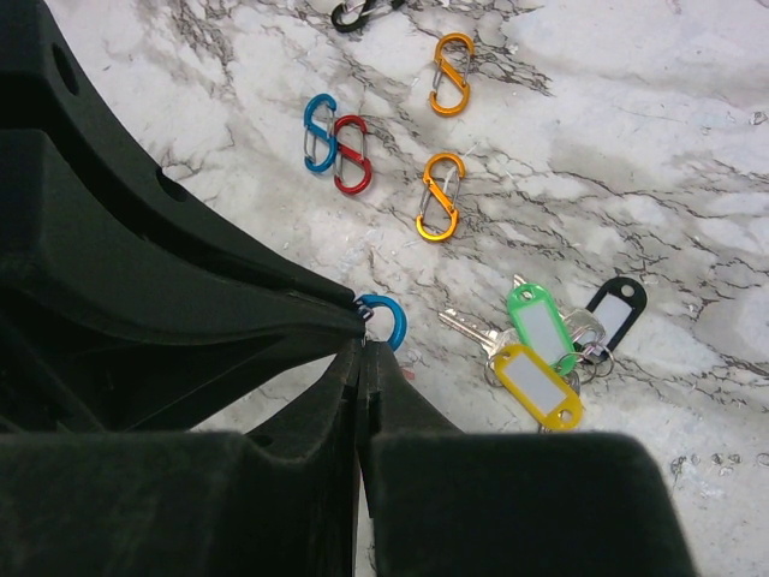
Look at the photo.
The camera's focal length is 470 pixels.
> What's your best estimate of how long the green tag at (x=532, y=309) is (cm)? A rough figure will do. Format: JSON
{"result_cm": 5}
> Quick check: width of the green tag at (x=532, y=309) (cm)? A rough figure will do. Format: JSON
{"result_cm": 2}
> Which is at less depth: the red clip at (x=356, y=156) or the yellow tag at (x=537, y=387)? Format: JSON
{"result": "yellow tag"}
